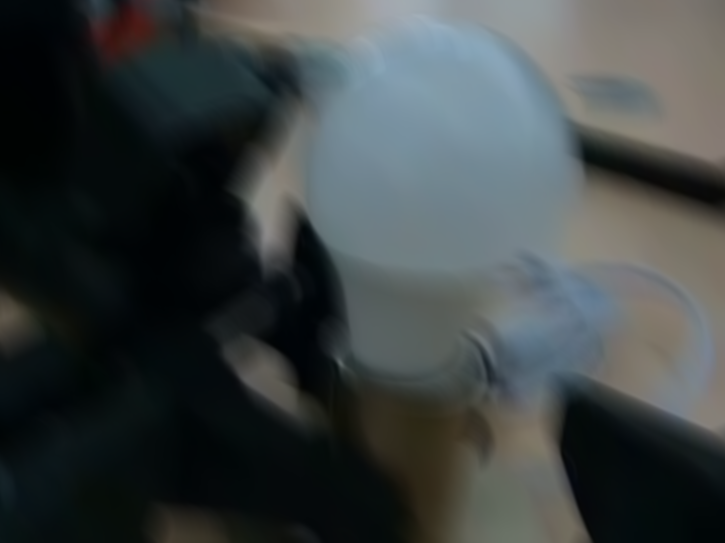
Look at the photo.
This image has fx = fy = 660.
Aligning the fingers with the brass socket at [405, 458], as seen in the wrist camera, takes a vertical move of 4.4 centimetres down.
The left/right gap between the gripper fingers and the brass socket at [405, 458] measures 1.6 centimetres to the right.
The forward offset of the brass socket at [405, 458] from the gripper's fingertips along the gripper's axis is 5.0 centimetres.
